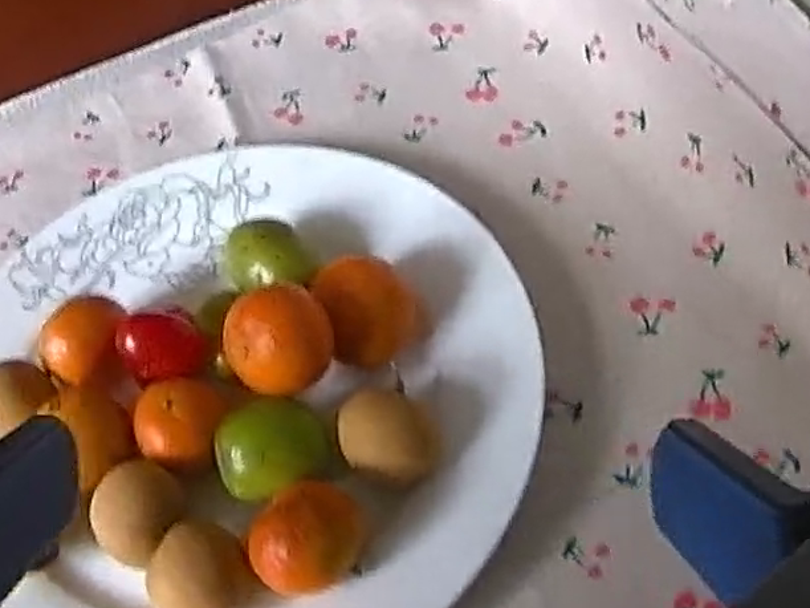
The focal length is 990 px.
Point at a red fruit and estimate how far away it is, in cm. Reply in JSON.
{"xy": [159, 345], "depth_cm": 28.6}
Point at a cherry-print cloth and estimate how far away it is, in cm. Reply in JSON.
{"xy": [733, 243], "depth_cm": 30.7}
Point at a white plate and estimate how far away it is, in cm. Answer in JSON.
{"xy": [145, 243], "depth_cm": 35.1}
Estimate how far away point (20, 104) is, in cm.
42.4
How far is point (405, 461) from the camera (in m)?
0.261
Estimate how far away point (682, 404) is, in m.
0.276
